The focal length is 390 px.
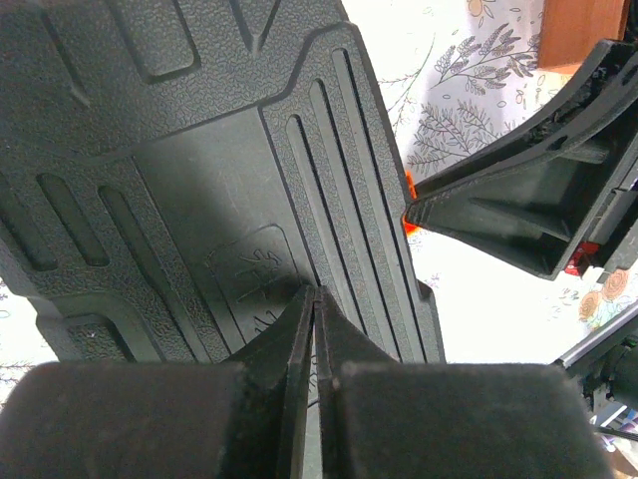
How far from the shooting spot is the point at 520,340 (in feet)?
1.042

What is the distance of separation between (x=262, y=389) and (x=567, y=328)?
0.382 m

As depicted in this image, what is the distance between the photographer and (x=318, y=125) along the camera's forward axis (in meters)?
0.135

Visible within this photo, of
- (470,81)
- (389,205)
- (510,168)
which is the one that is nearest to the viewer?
(389,205)

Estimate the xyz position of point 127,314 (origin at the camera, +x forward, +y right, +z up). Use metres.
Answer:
(0.119, -0.060, -0.022)

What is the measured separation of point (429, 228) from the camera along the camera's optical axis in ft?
0.692

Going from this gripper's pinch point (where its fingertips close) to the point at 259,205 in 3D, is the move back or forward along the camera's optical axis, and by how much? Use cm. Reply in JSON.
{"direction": "back", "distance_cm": 1.8}

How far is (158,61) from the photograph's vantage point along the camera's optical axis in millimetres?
108

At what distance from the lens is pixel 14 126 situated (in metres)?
0.096

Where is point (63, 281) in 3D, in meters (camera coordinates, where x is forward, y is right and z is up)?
(0.109, -0.074, -0.011)

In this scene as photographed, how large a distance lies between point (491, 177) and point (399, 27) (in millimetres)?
98

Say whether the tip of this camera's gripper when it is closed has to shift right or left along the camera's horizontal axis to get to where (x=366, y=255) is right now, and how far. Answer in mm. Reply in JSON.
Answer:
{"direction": "right", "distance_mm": 21}

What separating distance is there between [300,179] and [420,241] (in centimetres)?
13.5

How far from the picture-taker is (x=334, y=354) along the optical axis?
8.2 centimetres

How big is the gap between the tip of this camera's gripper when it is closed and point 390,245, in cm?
3.7

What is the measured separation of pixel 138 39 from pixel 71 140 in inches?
1.29

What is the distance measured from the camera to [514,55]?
0.248 m

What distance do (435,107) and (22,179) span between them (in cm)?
20.7

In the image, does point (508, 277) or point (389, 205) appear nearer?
point (389, 205)

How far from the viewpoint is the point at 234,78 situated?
4.65 inches

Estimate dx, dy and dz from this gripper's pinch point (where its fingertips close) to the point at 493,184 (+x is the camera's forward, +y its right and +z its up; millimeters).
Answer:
(38, 87, 48)

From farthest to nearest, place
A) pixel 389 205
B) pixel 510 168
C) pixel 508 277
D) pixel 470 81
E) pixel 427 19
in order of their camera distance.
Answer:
1. pixel 508 277
2. pixel 470 81
3. pixel 427 19
4. pixel 510 168
5. pixel 389 205

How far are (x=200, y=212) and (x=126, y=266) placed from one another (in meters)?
0.028

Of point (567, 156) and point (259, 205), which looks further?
point (567, 156)

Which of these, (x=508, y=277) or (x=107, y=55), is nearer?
(x=107, y=55)

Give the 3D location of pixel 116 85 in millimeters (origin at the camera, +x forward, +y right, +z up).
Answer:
(105, -56, 43)

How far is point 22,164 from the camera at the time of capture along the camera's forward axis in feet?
0.325
